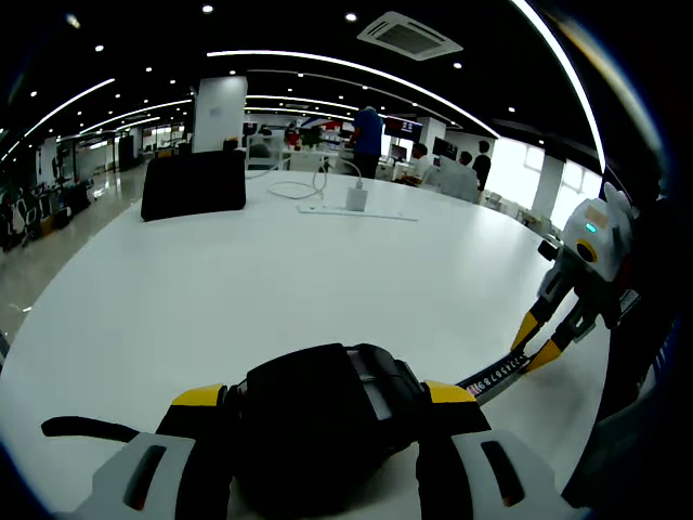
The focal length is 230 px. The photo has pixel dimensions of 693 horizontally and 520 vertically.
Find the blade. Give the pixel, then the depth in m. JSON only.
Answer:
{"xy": [498, 377], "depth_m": 0.152}

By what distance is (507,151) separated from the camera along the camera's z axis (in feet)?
13.28

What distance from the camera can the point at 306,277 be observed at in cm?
26.0

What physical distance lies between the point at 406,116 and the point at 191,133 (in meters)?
5.88

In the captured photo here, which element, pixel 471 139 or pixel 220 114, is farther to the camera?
pixel 471 139

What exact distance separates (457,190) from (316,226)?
62.22 inches

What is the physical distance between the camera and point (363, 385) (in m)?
0.07

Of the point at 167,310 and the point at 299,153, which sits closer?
the point at 167,310

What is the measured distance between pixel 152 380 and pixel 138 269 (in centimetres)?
17.8

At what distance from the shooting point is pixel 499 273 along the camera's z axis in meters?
0.37

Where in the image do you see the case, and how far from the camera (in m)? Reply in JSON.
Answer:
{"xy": [319, 424], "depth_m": 0.055}

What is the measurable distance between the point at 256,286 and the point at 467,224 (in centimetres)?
69.5

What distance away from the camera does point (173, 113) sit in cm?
362.5

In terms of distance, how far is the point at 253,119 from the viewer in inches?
198.79

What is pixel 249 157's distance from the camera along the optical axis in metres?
2.65

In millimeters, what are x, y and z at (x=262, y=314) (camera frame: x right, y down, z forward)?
(-65, 35, 200)

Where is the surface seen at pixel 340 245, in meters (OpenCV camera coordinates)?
(0.009, -0.047, 0.347)

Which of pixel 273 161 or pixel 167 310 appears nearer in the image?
pixel 167 310

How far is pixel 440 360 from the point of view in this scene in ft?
0.59
